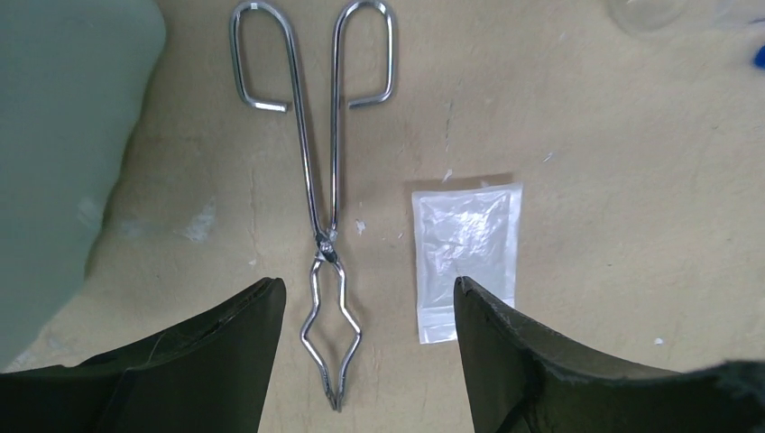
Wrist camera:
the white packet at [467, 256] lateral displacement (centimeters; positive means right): +5.2
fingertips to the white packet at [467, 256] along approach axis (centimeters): 5.0
